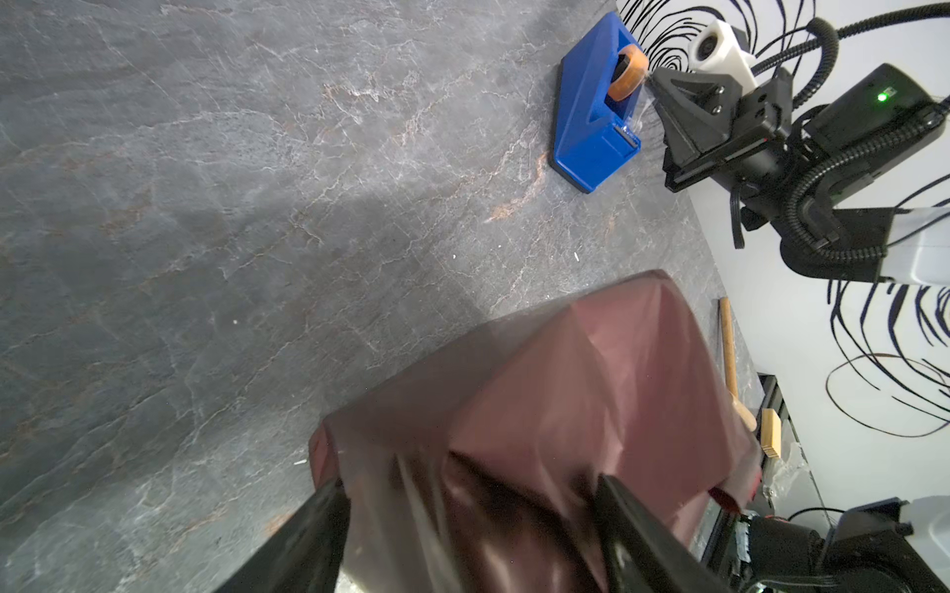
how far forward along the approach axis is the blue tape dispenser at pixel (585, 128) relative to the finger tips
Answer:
The blue tape dispenser at pixel (585, 128) is 28 centimeters ahead.
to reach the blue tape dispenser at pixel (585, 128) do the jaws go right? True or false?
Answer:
True.
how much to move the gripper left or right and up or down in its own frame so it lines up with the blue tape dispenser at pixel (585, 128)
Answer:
Aligning the claw with the blue tape dispenser at pixel (585, 128) in the gripper's frame takes 11 centimeters to the right and 8 centimeters up.
